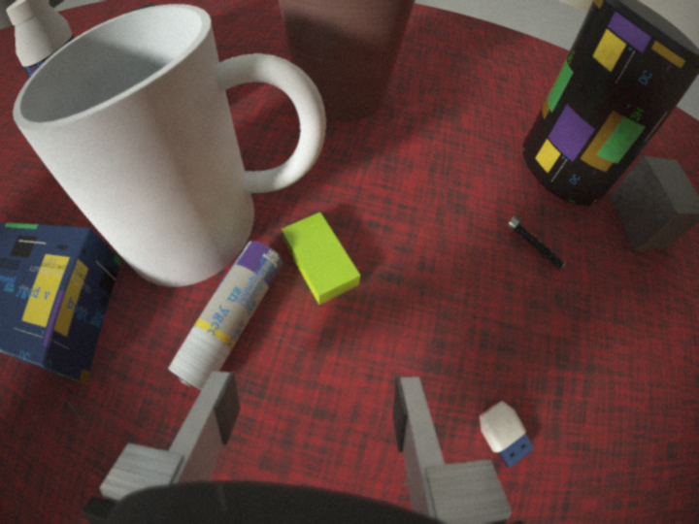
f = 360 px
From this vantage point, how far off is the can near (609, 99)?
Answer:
13.1 centimetres
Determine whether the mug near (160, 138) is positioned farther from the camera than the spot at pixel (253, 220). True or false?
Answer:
false
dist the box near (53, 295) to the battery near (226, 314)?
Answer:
7.8 centimetres
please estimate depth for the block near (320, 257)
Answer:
15.8 centimetres
